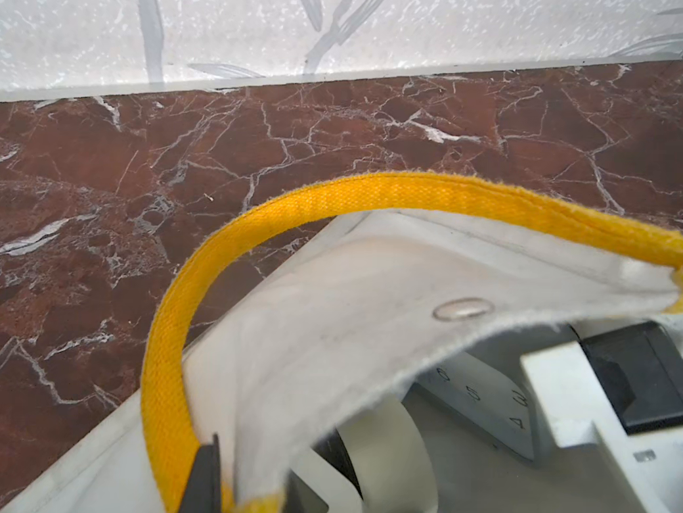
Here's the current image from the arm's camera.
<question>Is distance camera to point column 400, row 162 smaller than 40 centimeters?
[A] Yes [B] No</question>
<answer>B</answer>
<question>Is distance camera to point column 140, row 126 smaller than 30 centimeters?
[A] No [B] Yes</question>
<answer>A</answer>
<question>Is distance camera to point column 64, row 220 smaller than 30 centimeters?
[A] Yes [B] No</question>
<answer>B</answer>
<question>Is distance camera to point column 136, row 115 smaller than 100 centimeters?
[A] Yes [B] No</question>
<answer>A</answer>
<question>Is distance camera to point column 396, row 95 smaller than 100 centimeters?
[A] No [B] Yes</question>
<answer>B</answer>
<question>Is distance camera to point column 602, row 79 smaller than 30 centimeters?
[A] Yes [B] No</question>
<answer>B</answer>
